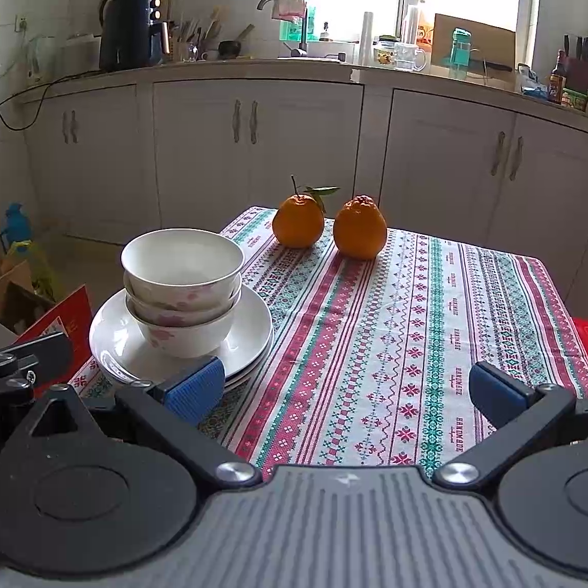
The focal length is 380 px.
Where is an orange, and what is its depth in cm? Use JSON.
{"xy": [359, 229], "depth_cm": 54.4}
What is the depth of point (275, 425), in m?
0.306
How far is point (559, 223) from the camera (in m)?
1.147
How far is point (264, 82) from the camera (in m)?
1.064
